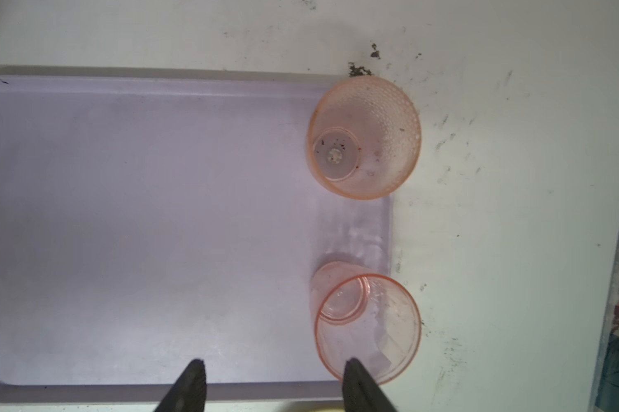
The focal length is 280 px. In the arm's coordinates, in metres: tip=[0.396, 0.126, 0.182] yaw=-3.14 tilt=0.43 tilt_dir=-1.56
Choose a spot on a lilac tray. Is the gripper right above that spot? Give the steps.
Lilac tray: at (150, 224)
Going straight down, the gripper lands at: (273, 265)
Offset right in the image ≈ -0.113 m
Offset up in the image ≈ 0.037 m
Image right, in the arm's axes = (cos(yaw), sin(yaw)) = (cos(-3.14), sin(-3.14)) = (-1.000, -0.002)
Image up, in the arm's axes = (-sin(yaw), cos(yaw)) = (0.002, -1.000)
Move = offset right × image right + offset up × image up = -0.113 × (-1.000, -0.002) + 0.037 × (0.002, -1.000) = (0.113, -0.037) m
Goal = tip + move = (0.396, 0.126) + (0.113, -0.037) = (0.509, 0.089) m
Length of the move = √(0.113² + (-0.037)²) = 0.119 m
Lined up (within 0.02 m)? 0.119 ≥ 0.02, so no
